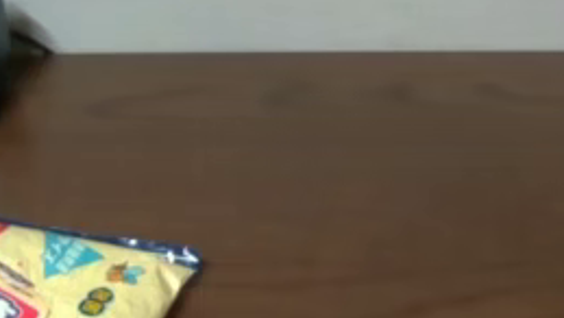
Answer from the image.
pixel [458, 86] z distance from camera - 21.9 inches
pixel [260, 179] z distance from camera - 17.3 inches
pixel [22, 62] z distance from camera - 23.4 inches
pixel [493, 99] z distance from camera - 21.2 inches
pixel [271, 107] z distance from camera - 20.5 inches
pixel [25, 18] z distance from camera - 23.4 inches
